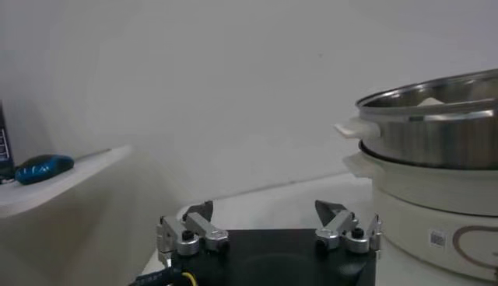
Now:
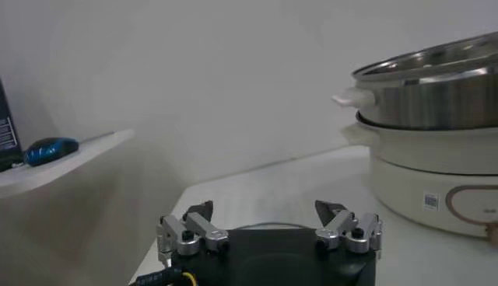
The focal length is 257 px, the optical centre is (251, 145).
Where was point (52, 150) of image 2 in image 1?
[46, 168]
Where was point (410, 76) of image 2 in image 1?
[415, 113]
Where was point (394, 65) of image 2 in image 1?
[396, 96]
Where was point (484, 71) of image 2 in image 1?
[491, 113]
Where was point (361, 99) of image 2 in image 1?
[365, 131]
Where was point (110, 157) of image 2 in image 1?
[106, 173]
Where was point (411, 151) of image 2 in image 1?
[416, 187]
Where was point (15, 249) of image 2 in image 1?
out of view
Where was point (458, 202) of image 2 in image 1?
[466, 243]
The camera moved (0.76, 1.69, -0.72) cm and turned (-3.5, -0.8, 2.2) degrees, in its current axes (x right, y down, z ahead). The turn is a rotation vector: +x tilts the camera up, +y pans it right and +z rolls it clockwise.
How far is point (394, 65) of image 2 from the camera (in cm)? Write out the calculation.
In image 1: (396, 96)
Lens distortion: small
Without the rotation = (396, 96) rotated by (3.5, 0.8, -2.2) degrees = (401, 73)
Disparity in y = 73 - 65 = 8 px, too small to triangulate
Estimated depth ~ 47.5 cm
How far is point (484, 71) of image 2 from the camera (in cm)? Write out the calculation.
In image 1: (491, 113)
Lens distortion: small
Without the rotation = (491, 113) rotated by (3.5, 0.8, -2.2) degrees = (499, 87)
Disparity in y = 87 - 71 = 16 px
Pixels from centre = 87 - 145 = -58 px
Depth = (focal length * move down - pixels from centre * move ahead) / disparity = (257 * 1.69 - (-58) * (-0.72)) / 16 = (434.33 - 41.76) / 16 = 392.57 / 16 = 24.5 cm
